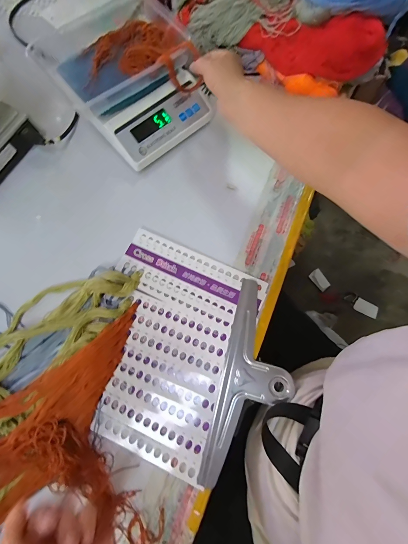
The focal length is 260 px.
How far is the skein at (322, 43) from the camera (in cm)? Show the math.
Opposite edges: (238, 45), (385, 32)
True size ≈ 27.5 cm
Apparent size = √((385 - 238)² + (45 - 32)²) = 148 px
Depth = focal length × true size / apparent size = 260 × 27.5 / 148 = 48.3 cm
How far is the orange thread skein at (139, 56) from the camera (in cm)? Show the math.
Opposite edges: (92, 43), (197, 58)
True size ≈ 18.5 cm
Apparent size = √((197 - 92)² + (58 - 43)²) = 106 px
Depth = focal length × true size / apparent size = 260 × 18.5 / 106 = 45.4 cm
